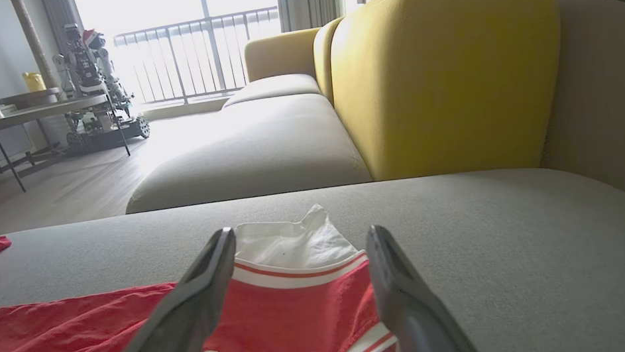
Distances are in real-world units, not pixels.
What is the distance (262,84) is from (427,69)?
1750 millimetres

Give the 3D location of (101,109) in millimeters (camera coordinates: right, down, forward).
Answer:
(-1788, -563, 2718)

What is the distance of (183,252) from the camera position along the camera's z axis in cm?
37.9

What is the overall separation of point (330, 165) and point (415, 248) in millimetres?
397

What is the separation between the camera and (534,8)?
1.702ft

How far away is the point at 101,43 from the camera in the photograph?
8.787ft

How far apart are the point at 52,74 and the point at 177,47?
3.976 ft

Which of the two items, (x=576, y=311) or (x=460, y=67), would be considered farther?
(x=460, y=67)

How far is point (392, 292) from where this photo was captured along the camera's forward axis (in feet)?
0.28

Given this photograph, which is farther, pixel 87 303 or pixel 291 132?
pixel 291 132

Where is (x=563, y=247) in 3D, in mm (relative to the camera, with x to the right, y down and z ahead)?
(242, 69, 324)

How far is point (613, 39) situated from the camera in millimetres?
460

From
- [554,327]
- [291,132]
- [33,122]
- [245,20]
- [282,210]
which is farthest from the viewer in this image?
[245,20]

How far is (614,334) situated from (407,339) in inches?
10.17

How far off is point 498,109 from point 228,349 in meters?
0.56

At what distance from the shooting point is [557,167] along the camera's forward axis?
1.961 feet

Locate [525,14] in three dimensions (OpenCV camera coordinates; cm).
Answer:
(32.9, -25.0, 52.1)

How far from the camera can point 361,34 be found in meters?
0.76

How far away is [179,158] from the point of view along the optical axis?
0.84m

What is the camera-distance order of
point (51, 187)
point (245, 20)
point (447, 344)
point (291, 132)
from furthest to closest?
point (245, 20) > point (51, 187) > point (291, 132) > point (447, 344)

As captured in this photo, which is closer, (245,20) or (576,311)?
(576,311)

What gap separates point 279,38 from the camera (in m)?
2.58

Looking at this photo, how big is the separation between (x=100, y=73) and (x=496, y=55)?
112.75 inches
